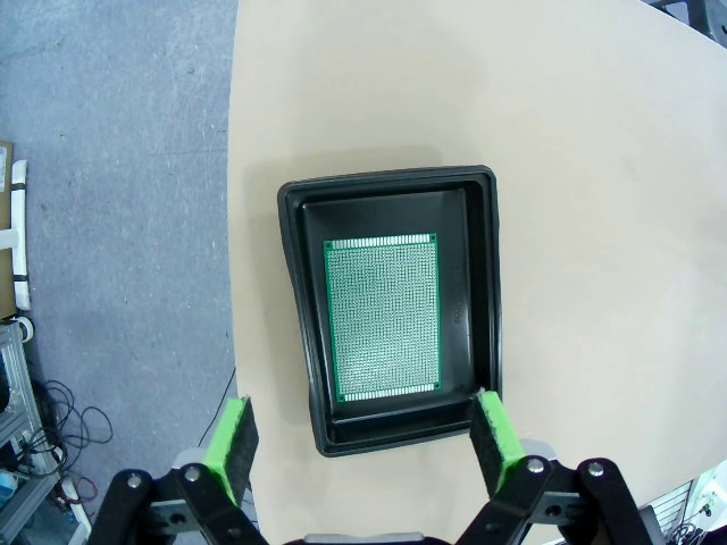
### In this photo, does point column 350, row 131 lie less than 20 inches from the point the shot was taken from?
Yep

### What depth does the camera see the board at column 383, row 319 at?
11.3 inches

### Give me the direct distance from point column 190, row 438 to the board at column 383, row 319.
46.0 inches

### At what distance from the camera does point column 190, row 438 appear?
46.3 inches

### Which object has the greater depth, point column 361, row 472 or point column 143, row 455?
Point column 143, row 455

### Less than 30 inches between the lens and point column 699, row 432?
Yep

### How far is point column 471, row 80 from where the picture was taken?
10.7 inches

